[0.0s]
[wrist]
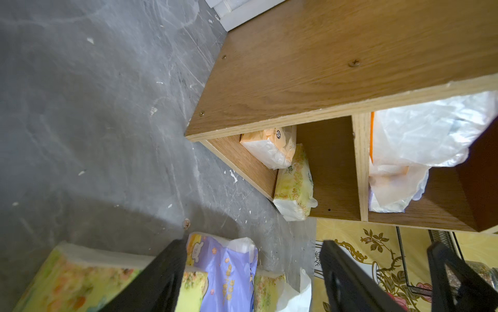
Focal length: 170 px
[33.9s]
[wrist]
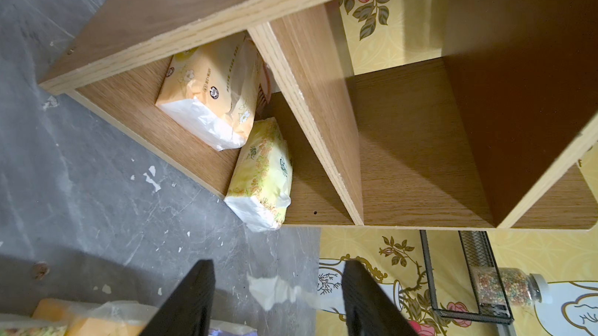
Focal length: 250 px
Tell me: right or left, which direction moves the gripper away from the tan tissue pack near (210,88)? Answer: Right
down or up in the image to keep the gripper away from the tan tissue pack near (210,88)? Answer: Down
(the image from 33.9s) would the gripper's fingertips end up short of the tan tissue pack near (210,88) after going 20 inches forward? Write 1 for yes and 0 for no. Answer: 0
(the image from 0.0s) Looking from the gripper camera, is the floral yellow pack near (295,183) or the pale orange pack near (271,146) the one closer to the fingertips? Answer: The pale orange pack
